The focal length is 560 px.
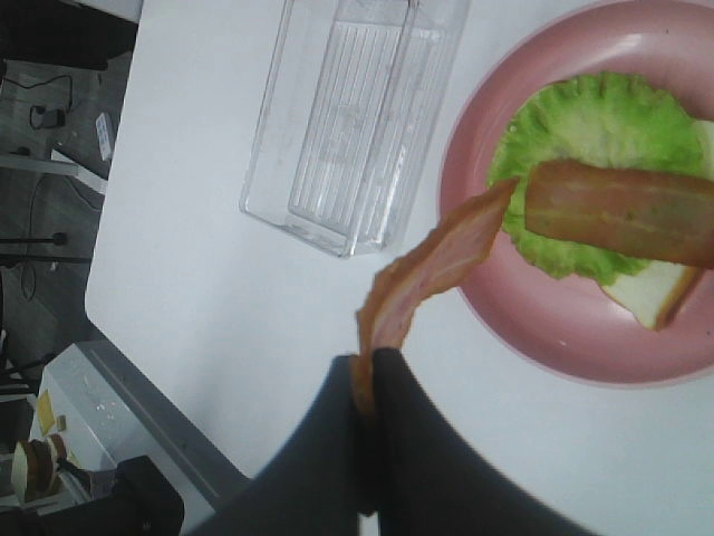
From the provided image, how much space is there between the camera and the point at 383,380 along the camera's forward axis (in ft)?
0.336

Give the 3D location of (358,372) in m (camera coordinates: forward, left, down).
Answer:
(0.106, 0.000, 0.024)

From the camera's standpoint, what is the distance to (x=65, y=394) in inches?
54.87

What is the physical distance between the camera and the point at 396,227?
428mm

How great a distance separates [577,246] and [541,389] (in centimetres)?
9.7

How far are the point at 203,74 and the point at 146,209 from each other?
18.1 cm

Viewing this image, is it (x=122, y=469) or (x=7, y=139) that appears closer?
(x=122, y=469)

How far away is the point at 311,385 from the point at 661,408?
27.1cm

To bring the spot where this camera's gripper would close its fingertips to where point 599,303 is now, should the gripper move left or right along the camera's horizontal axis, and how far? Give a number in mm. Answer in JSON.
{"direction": "right", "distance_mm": 140}

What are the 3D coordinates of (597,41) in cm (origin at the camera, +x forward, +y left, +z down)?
(32.6, -13.9, -11.9)

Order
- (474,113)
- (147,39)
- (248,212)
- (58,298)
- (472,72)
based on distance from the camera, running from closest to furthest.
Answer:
(474,113)
(472,72)
(248,212)
(147,39)
(58,298)

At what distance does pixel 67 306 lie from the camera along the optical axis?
9.228 feet

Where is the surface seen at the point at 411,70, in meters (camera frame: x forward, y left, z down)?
(0.427, -0.041, -0.134)

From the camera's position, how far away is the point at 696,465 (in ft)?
0.970

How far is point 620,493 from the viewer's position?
318 millimetres

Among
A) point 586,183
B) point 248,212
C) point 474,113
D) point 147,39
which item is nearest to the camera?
point 586,183

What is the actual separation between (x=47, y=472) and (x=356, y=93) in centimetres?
135.2

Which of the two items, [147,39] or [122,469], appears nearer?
[122,469]

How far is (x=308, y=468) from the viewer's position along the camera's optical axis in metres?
0.076

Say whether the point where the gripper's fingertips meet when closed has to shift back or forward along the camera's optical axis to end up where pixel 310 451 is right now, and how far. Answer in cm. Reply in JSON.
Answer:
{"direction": "back", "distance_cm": 4.0}

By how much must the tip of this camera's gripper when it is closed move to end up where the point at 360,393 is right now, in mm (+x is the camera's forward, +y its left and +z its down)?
(-21, 0, -5)

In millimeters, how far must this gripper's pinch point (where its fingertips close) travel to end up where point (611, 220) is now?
226

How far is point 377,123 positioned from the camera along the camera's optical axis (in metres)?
0.437

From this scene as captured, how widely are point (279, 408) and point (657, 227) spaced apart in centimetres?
35.4

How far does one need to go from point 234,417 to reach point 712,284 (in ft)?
1.403

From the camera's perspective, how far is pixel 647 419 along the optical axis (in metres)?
0.312

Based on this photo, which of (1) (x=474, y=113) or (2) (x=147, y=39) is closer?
(1) (x=474, y=113)
